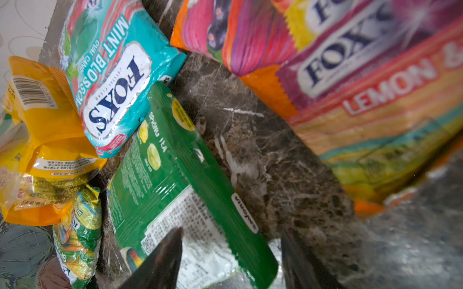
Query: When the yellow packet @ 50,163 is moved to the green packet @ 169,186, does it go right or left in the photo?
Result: right
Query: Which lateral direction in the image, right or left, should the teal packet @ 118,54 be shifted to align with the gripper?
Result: right
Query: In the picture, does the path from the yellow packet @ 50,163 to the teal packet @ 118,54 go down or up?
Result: up
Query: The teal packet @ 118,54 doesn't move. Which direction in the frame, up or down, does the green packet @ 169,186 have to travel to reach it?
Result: up
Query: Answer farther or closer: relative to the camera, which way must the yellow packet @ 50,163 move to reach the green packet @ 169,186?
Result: closer
